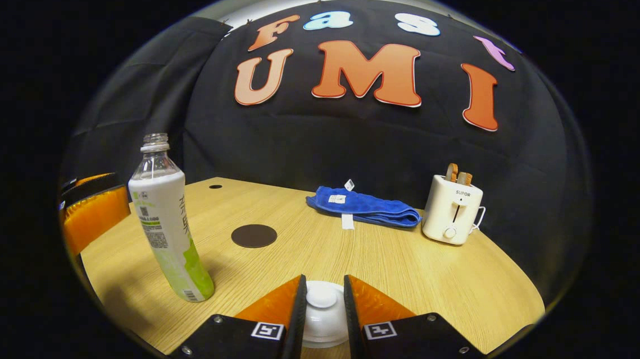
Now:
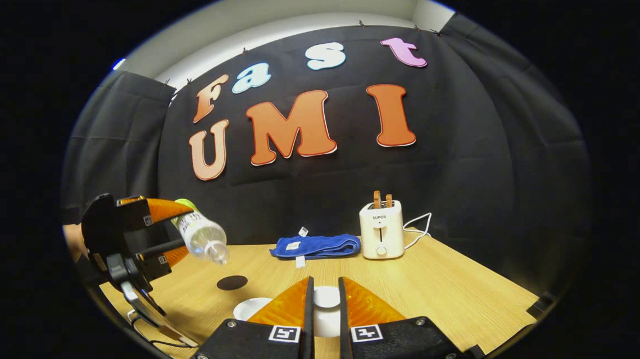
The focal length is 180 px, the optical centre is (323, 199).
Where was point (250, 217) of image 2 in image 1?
[290, 155]
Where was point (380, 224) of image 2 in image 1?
[460, 201]
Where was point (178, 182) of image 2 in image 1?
[212, 105]
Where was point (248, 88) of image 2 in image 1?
[323, 28]
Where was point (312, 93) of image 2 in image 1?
[402, 47]
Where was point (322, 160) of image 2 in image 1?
[400, 112]
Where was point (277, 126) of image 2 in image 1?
[355, 64]
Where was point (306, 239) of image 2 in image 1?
[354, 195]
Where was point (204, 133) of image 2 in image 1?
[258, 59]
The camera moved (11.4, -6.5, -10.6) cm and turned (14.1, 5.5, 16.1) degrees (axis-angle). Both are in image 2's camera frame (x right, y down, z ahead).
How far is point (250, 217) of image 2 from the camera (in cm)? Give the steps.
Same point in image 1: (290, 155)
Lens distortion: too large to triangulate
Depth ~ 72.1 cm
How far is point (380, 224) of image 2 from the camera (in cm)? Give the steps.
Same point in image 1: (460, 201)
Lens distortion: too large to triangulate
Depth ~ 42.2 cm
